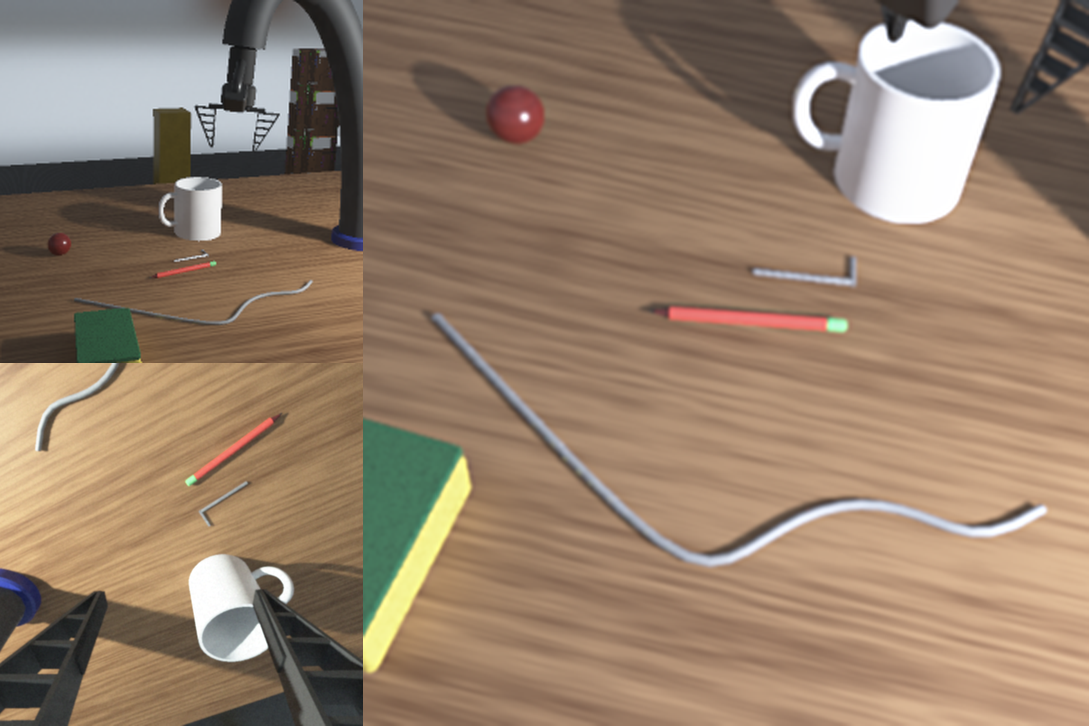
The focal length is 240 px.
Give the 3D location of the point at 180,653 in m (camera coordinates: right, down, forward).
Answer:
(0.000, 0.188, 0.424)

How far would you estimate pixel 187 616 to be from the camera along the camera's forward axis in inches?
15.13

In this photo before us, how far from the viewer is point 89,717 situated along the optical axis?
0.497m

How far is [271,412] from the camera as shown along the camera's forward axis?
0.255 metres

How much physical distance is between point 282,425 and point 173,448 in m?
0.119

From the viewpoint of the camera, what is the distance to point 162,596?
36.1cm

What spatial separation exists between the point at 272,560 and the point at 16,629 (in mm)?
393

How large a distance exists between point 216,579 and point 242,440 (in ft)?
0.512

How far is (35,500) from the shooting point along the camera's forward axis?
279mm

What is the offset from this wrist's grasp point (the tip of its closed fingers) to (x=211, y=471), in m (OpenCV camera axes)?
(0.035, -0.105, 0.177)

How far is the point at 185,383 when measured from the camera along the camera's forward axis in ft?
0.776

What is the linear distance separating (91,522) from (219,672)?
0.360 m

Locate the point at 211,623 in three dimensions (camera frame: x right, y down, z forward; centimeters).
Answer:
(4.1, 10.7, 33.2)

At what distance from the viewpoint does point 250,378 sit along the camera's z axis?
239mm

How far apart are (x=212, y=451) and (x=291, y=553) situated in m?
0.182

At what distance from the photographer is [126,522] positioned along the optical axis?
30.0 centimetres

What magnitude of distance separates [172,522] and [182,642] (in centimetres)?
22.1

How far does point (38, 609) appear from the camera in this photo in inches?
13.97

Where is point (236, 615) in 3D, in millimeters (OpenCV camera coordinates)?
(77, 100, 344)
